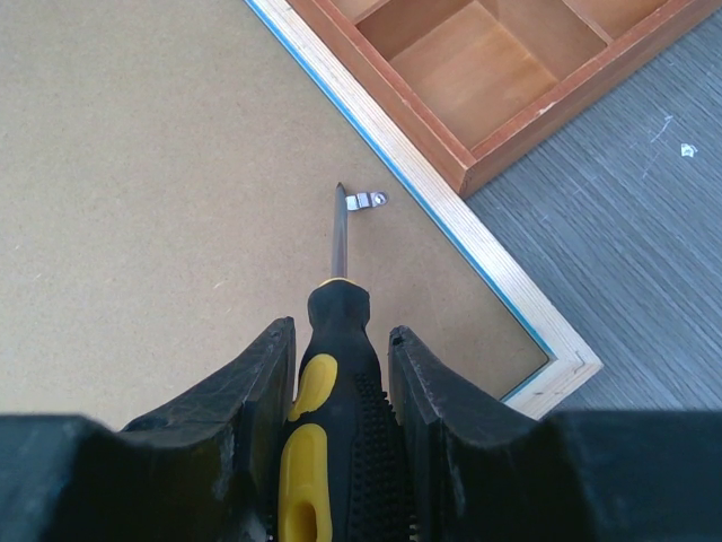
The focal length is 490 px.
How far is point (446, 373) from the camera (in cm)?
10.3
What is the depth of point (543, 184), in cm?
25.3
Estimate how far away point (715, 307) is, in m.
0.236
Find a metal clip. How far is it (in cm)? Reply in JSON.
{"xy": [362, 200], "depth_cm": 24.9}
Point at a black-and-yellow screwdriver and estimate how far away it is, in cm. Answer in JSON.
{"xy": [342, 471], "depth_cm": 10.1}
